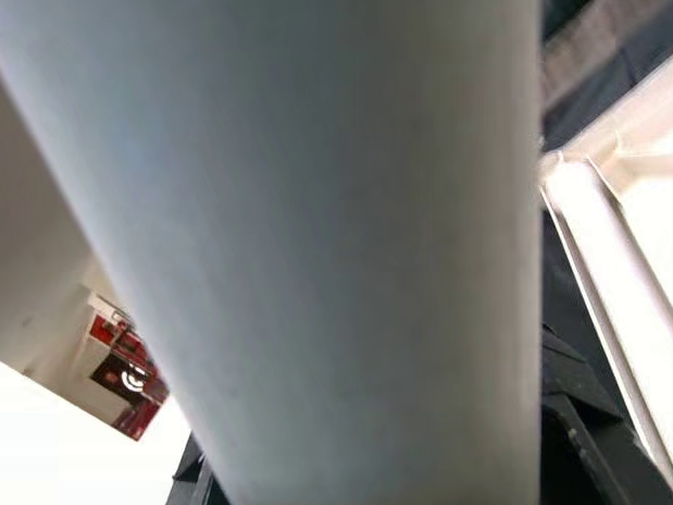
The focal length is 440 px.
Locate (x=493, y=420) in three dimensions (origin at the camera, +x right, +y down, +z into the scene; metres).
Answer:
(0.021, 0.023, 0.060)

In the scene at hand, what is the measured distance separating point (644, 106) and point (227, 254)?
42.7 centimetres

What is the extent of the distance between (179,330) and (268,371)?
1.2 centimetres

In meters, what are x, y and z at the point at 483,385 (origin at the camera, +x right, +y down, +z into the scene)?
(0.019, 0.017, 0.057)

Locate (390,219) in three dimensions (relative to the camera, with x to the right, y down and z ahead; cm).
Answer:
(0.6, -0.3, 4.6)

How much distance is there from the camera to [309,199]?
4.3 cm

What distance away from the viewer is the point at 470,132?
0.04 meters

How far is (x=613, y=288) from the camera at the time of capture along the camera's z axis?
0.26 meters

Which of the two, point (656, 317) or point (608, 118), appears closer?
point (656, 317)

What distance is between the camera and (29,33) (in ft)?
0.13

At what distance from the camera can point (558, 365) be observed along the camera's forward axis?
7.2cm

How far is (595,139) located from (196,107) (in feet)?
1.40

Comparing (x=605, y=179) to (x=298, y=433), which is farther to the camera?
(x=605, y=179)

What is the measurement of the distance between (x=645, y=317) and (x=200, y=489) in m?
0.24

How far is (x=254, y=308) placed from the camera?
0.158 ft

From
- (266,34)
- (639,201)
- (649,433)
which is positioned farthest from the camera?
(639,201)

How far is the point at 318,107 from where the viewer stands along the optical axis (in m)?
0.04

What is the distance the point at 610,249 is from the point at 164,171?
30.6 cm

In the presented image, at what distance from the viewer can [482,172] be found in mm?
47

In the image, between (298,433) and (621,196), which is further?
(621,196)

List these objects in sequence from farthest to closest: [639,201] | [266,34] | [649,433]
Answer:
[639,201] → [649,433] → [266,34]

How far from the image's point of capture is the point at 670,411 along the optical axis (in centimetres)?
19.1
